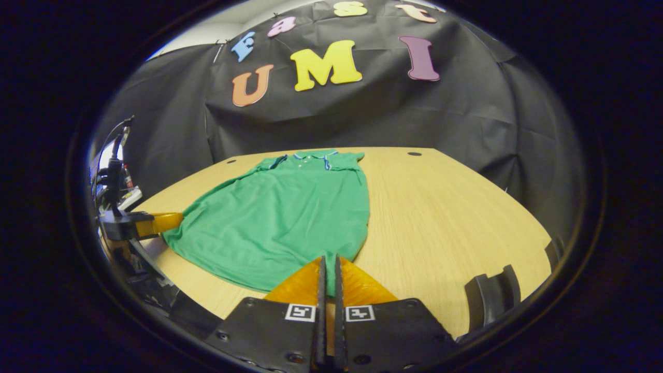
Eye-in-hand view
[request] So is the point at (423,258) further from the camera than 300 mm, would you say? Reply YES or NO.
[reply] NO
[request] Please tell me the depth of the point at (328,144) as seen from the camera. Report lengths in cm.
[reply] 80.3 cm
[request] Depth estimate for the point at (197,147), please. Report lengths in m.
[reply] 0.815 m
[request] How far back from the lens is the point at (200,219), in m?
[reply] 0.240 m
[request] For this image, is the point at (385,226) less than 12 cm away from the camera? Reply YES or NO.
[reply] NO
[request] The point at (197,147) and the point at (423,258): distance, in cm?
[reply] 131.5 cm
